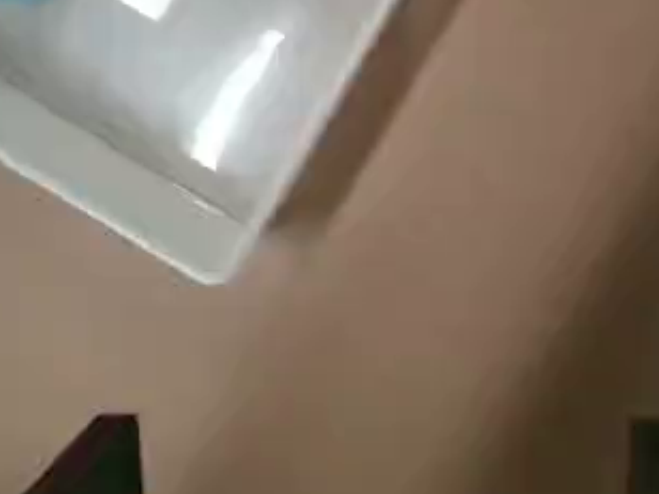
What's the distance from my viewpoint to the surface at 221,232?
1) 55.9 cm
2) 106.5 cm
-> 1
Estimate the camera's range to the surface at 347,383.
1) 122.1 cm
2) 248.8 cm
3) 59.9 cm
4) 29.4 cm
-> 3
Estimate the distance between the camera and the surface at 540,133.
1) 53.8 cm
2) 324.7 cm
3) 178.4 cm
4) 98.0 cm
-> 1
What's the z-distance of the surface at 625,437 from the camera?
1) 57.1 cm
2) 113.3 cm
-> 1
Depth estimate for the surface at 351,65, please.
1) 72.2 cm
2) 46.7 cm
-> 2
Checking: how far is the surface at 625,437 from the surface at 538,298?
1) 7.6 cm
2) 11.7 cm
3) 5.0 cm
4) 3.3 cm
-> 2
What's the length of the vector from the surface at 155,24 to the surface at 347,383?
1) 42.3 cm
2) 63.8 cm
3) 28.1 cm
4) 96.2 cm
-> 3
